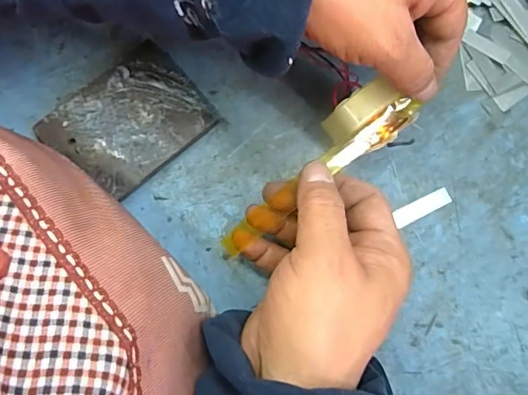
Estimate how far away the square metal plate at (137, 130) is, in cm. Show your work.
Endpoints: (75, 164), (186, 75)
Physical span ≈ 10.2 cm
Span in pixels = √((186 - 75)² + (164 - 75)²) = 142 px
Focal length ≈ 480 px
Depth = focal length · physical span / span in pixels = 480 · 10.2 / 142 = 34.5 cm
